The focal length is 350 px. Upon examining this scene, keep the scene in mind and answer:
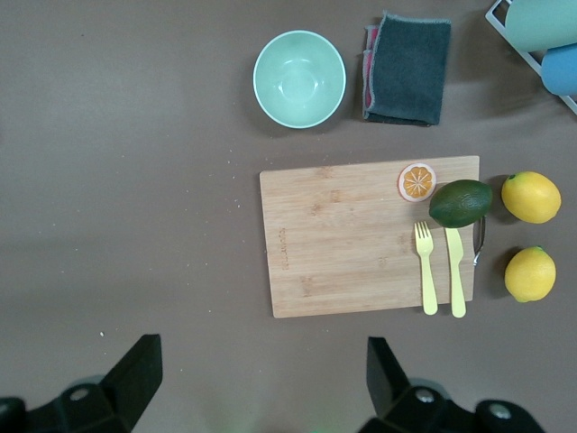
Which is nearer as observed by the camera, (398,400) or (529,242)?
(398,400)

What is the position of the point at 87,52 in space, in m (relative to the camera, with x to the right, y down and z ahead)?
(-0.287, -0.234, 0.489)

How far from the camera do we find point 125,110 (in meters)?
0.507

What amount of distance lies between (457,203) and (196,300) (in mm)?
428

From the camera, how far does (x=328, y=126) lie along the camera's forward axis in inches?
20.38

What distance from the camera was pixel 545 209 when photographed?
492 mm

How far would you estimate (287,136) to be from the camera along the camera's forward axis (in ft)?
1.705

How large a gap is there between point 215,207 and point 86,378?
38.7 cm

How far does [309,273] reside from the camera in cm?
55.6

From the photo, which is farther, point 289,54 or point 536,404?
point 536,404

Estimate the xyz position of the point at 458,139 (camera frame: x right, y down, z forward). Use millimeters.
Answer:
(254, -119, 525)

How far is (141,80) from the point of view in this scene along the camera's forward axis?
498 millimetres

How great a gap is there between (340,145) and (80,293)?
482 millimetres

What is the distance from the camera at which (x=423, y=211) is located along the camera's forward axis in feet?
1.756

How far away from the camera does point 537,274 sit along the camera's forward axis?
515mm

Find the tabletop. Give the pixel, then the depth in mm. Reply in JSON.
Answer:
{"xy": [135, 226], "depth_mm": 546}

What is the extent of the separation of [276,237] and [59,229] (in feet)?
1.120

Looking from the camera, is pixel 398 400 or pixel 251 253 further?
pixel 251 253
